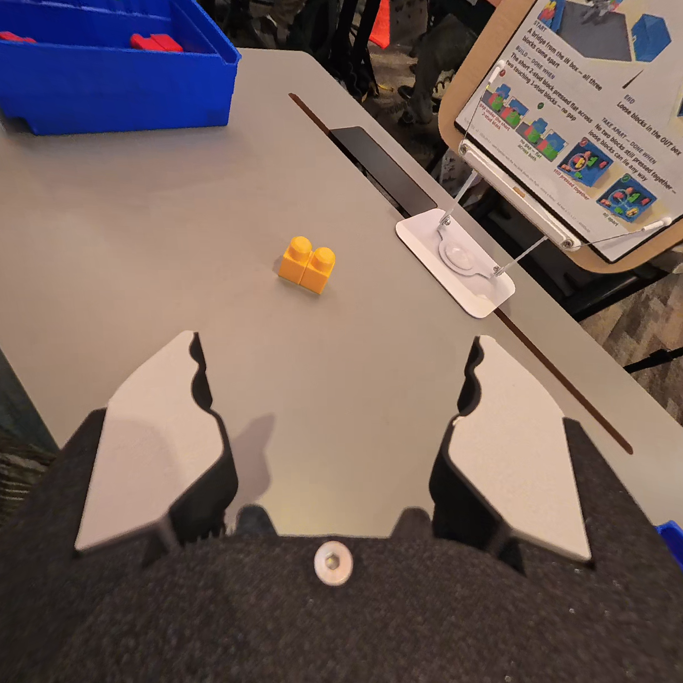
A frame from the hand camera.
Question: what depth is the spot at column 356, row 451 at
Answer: It's roughly 34.4 centimetres from the lens.

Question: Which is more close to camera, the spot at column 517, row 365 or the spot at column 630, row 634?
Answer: The nearer one is the spot at column 630, row 634.

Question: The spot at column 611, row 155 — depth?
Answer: Its depth is about 37.1 centimetres.

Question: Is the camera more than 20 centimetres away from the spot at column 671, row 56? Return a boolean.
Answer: true

